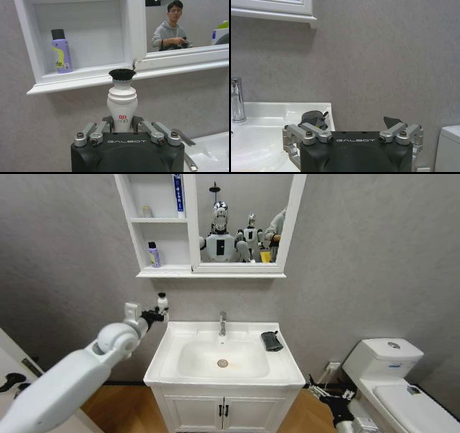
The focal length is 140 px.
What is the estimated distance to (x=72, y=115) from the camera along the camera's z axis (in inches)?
19.30

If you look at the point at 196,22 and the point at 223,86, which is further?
the point at 223,86

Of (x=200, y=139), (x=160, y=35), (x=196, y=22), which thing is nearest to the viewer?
(x=160, y=35)

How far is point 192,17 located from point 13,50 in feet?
1.885

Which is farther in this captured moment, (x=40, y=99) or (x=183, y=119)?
(x=183, y=119)

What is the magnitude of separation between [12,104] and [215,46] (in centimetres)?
67.2

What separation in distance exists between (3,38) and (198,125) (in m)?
0.775

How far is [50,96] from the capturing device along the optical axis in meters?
0.461

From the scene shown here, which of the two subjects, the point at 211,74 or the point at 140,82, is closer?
the point at 140,82

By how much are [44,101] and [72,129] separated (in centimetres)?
14.1

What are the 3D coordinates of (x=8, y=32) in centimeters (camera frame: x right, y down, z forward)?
(-30.5, -15.7, 39.8)

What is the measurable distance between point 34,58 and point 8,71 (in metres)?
0.160

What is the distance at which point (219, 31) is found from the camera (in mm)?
461

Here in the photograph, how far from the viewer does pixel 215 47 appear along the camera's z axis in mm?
437

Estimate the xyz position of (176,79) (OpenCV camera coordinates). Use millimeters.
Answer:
(231, -33, 526)

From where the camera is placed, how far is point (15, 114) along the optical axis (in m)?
0.460

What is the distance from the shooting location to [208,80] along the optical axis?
557 mm

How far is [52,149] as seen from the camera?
20.46 inches

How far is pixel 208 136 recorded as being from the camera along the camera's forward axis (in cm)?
62.2

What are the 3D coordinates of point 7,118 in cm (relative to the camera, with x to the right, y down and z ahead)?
(-35.8, 10.3, 46.3)

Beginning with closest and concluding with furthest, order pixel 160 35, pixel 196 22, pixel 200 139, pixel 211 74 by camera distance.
pixel 160 35 < pixel 196 22 < pixel 211 74 < pixel 200 139

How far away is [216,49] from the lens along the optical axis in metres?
0.436

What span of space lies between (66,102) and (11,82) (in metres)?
0.173
